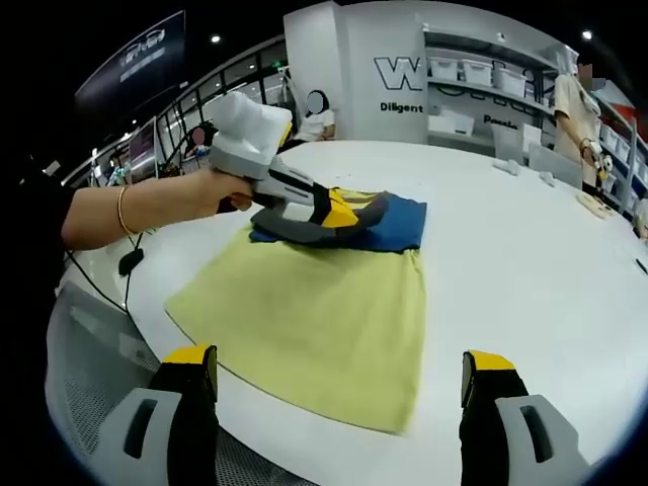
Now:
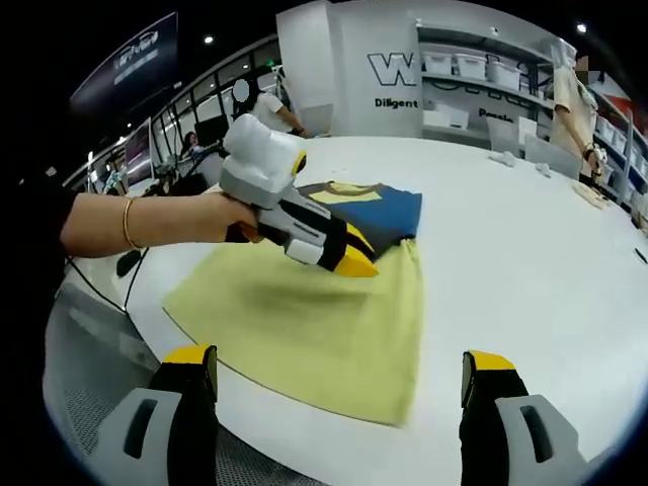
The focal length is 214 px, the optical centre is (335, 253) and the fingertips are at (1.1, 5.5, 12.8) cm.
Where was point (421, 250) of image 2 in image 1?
[425, 260]
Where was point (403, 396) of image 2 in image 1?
[404, 405]
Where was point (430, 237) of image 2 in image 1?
[434, 247]
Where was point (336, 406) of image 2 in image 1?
[337, 413]
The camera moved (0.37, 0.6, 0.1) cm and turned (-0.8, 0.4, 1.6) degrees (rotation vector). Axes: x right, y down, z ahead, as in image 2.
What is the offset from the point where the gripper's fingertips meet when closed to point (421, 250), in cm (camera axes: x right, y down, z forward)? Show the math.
In image 1: (425, 260)
Lens distortion: small
Without the rotation = (425, 260) rotated by (0.8, -0.4, -1.6) degrees = (423, 255)
Shift in y = 255 - 250 = 5 px, too small to triangulate
Depth by eye ~ 28.8 cm
Right of the camera ~ 12.2 cm
Down from the camera ~ -0.5 cm
Offset = (right, down, depth) - fingertips = (12.2, -0.5, 28.8) - (1.1, 5.5, 12.8) = (11.1, -6.0, 16.0) cm
Would closing now pinch that exact spot? no
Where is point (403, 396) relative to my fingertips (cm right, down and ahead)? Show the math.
In image 1: (404, 405)
Lens distortion: too large to triangulate
Depth by eye ~ 14.8 cm
Right of the camera ~ 5.8 cm
Down from the camera ~ 12.3 cm
Offset = (right, down, depth) - fingertips = (5.8, 12.3, 14.8) - (1.1, 5.5, 12.8) = (4.7, 6.8, 2.0) cm
Would closing now pinch that exact spot? no
